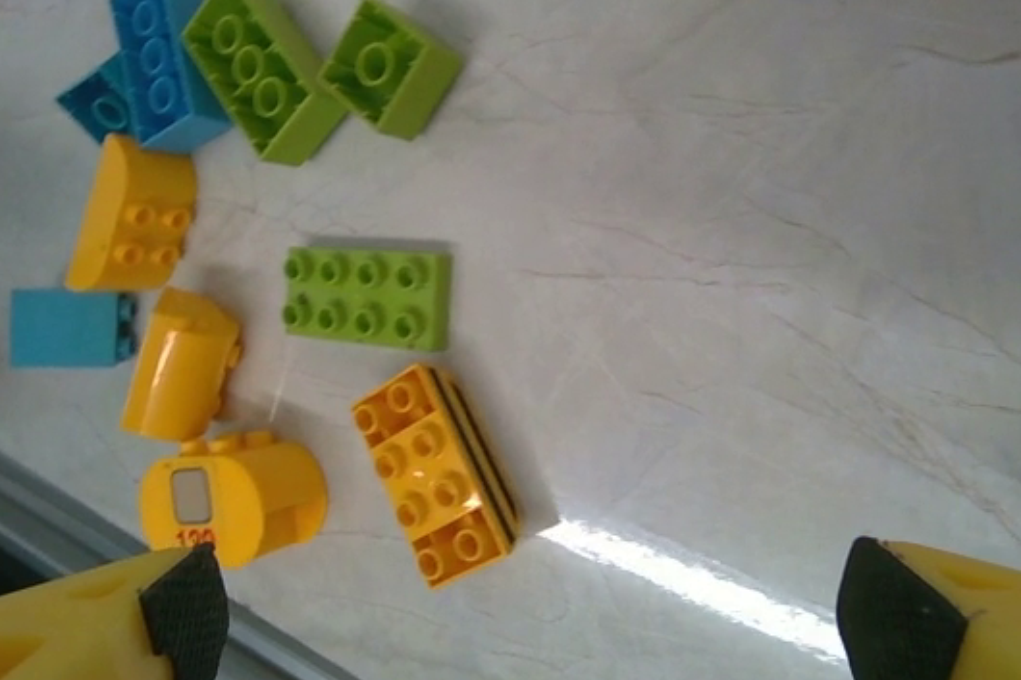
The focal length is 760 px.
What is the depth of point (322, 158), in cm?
27.3
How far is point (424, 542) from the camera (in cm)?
23.1
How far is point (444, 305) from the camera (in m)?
0.24
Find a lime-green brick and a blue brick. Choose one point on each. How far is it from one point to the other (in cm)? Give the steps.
Lime-green brick: at (247, 47), depth: about 26.0 cm
Blue brick: at (178, 114), depth: about 28.0 cm
Gap across the image: about 3.8 cm
Depth gap = 28.0 - 26.0 = 2.0 cm
Straight-line distance = sqrt(gap across the image^2 + depth gap^2) = sqrt(3.8^2 + 2.0^2) = 4.3 cm
